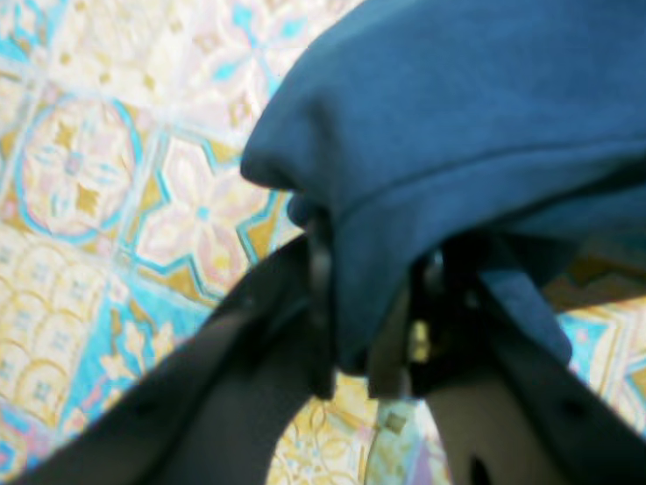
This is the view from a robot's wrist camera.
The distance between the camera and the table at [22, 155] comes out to 0.30 m.
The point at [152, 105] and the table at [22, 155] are 0.09 m apart.
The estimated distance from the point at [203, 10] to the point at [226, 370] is 0.25 m.
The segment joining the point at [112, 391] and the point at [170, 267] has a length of 0.07 m.
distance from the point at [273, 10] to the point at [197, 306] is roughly 0.16 m
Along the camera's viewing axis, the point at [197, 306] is 0.24 m out.
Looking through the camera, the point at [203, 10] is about 0.27 m away.
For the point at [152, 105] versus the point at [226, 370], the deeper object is the point at [152, 105].
